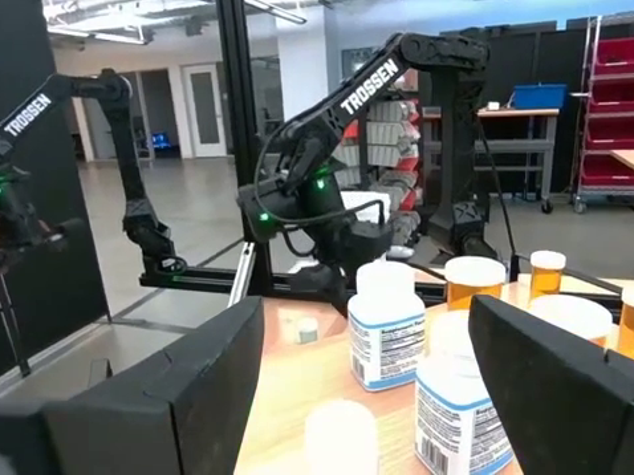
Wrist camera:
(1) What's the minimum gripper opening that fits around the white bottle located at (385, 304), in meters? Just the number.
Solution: 0.050
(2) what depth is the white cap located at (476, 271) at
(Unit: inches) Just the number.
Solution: 12.9
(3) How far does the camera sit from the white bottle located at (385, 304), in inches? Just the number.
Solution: 11.1
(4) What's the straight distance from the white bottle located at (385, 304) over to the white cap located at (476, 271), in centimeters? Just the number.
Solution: 9.2
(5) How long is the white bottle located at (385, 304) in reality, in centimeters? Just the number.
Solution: 8.7
